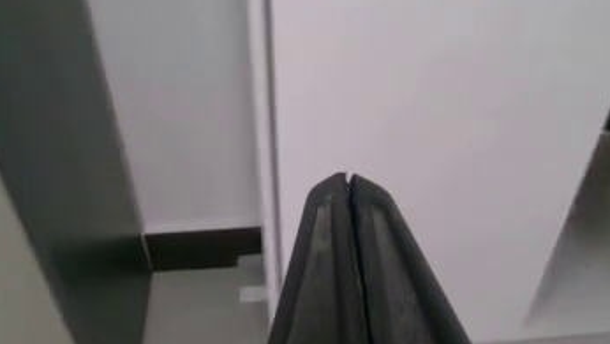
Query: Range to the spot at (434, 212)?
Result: 42.0 centimeters
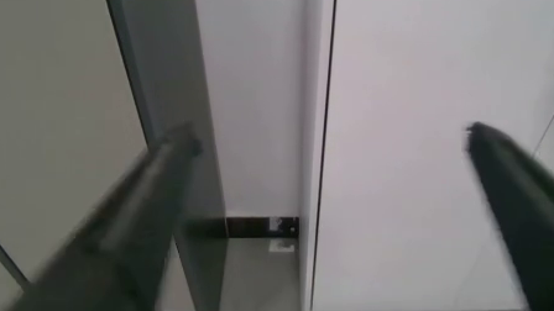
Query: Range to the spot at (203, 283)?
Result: 61.3 centimeters
